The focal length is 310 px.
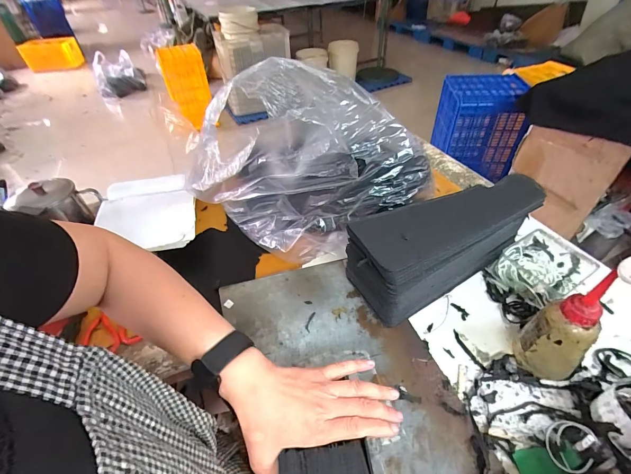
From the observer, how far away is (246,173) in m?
0.586

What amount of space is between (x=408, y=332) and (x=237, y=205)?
1.345ft

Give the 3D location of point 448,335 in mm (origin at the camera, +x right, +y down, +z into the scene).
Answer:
(188, 139, 440)

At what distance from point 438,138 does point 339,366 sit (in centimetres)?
174.7

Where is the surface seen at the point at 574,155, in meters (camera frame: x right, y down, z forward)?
(1.060, -0.335, 1.273)

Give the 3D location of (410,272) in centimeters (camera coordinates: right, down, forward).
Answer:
(11.5, 4.3, 37.8)

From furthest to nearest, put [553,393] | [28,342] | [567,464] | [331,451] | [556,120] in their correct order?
[556,120] → [553,393] → [567,464] → [331,451] → [28,342]

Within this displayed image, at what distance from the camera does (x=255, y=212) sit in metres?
0.621

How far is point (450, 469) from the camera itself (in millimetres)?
334

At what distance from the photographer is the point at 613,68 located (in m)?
1.141

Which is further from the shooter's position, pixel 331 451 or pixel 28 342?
pixel 331 451

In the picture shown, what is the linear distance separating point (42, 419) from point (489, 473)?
0.395 metres

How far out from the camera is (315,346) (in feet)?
1.418

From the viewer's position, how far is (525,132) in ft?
4.753

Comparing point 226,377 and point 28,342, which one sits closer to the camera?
point 28,342

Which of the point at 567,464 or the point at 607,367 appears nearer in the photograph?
the point at 567,464

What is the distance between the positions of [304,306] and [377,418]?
0.646 ft

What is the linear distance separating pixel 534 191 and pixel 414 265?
0.239 meters

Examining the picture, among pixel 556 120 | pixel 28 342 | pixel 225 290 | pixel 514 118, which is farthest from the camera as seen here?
pixel 514 118

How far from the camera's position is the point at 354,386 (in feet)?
1.048

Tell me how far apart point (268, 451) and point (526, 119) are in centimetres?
167.1

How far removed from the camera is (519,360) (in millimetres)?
407

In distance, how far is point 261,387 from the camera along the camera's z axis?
11.76 inches
